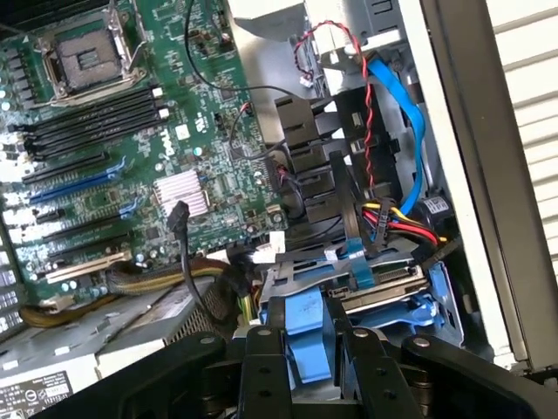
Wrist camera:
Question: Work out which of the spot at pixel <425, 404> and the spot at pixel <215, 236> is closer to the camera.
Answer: The spot at pixel <425, 404>

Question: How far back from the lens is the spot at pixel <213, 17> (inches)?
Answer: Approx. 13.1 inches

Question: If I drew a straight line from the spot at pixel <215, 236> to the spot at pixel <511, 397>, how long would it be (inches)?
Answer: Approx. 11.8 inches

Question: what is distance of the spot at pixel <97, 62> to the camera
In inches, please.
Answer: Approx. 13.4 inches

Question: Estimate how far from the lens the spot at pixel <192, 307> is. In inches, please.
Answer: Approx. 10.3 inches

